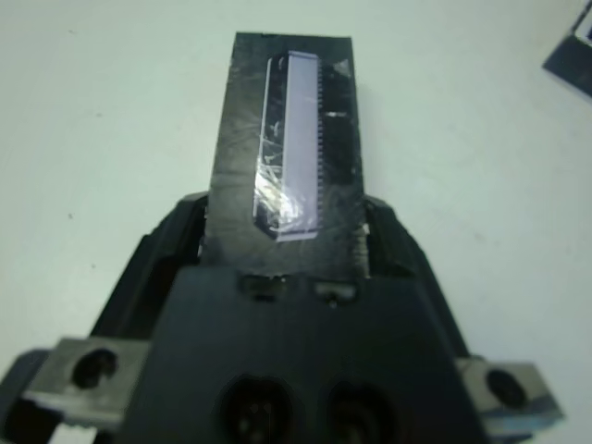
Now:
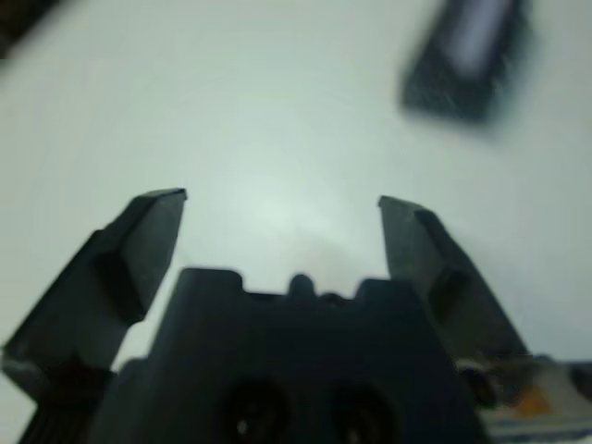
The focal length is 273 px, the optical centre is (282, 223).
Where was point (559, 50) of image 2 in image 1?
out of view
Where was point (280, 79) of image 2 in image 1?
out of view
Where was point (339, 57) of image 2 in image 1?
out of view
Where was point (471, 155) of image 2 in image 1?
out of view
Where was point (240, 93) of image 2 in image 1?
out of view
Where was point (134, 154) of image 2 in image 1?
out of view
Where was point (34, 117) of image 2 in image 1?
out of view
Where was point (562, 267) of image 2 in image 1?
out of view
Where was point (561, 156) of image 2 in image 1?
out of view
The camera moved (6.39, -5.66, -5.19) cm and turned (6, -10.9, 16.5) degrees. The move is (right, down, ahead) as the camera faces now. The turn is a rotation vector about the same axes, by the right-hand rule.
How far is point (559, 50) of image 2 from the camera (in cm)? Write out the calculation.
Same point in image 1: out of view, so can't triangulate
Depth by eye ≈ 17.8 cm
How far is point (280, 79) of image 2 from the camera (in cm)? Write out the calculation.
Same point in image 1: out of view, so can't triangulate
Depth by eye ≈ 23.4 cm
